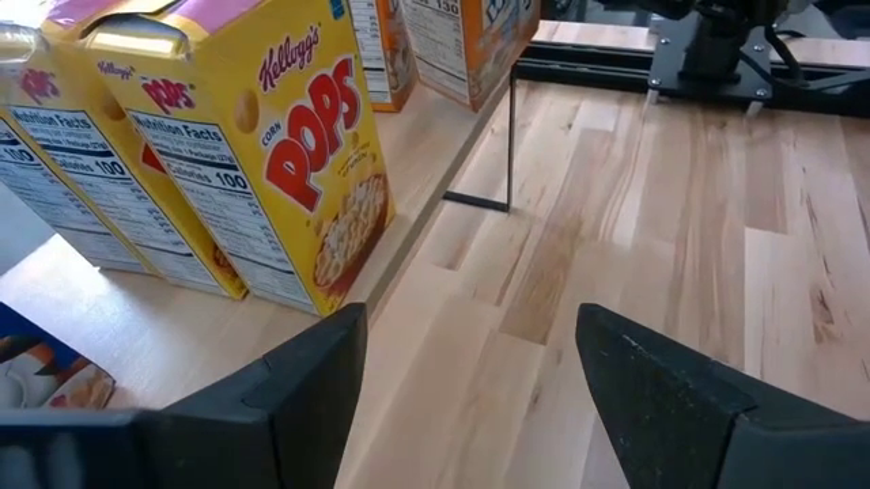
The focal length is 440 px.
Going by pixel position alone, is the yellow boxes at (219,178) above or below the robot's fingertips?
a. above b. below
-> a. above
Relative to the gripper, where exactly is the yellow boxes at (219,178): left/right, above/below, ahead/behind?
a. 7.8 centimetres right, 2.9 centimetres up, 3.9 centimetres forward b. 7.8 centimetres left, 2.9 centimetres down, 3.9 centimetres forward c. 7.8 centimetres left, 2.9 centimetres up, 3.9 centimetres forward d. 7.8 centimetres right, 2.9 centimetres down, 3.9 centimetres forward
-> c. 7.8 centimetres left, 2.9 centimetres up, 3.9 centimetres forward
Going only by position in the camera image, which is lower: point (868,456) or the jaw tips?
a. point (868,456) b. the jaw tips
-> a. point (868,456)
